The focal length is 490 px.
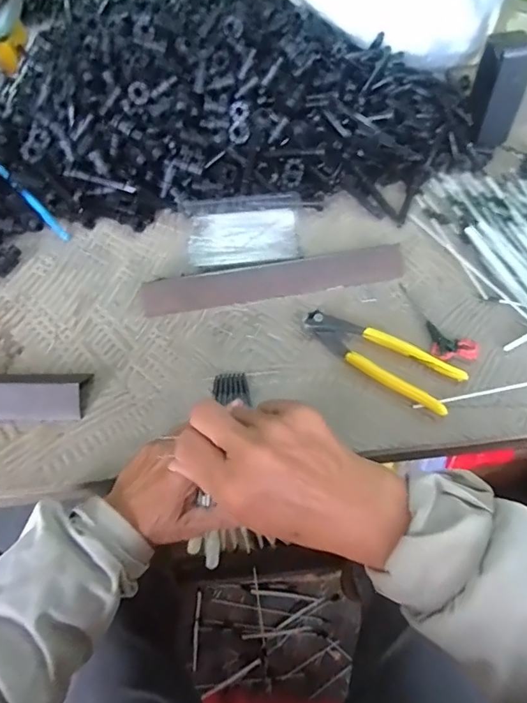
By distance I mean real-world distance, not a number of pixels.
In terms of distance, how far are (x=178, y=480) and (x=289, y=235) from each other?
324 millimetres

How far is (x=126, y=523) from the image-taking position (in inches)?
14.86

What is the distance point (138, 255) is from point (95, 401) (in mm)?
201

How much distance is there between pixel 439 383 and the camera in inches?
18.46

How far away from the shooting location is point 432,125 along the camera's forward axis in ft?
2.18

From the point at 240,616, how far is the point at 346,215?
922mm

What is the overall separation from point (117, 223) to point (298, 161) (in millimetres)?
239

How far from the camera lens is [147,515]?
1.250 ft

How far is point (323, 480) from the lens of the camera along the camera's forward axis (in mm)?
259

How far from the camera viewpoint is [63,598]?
0.34 m

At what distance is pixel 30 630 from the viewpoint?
325 mm

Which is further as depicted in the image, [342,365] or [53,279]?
[53,279]

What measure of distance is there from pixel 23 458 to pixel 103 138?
1.342 feet

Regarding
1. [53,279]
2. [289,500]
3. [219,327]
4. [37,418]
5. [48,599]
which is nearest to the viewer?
[289,500]

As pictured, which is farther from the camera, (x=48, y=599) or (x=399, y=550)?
(x=48, y=599)

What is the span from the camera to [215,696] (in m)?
1.00

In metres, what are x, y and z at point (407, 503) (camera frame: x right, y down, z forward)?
(0.080, 0.084, 0.271)

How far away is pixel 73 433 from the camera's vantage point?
0.46 metres

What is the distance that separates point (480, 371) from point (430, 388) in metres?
0.05

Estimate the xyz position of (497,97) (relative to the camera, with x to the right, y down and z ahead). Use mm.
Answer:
(307, -332, 628)

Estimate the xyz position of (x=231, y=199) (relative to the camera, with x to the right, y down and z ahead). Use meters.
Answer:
(-0.039, -0.187, 0.610)

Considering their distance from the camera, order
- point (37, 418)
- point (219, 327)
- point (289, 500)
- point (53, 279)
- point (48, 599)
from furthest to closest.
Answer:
point (53, 279)
point (219, 327)
point (37, 418)
point (48, 599)
point (289, 500)
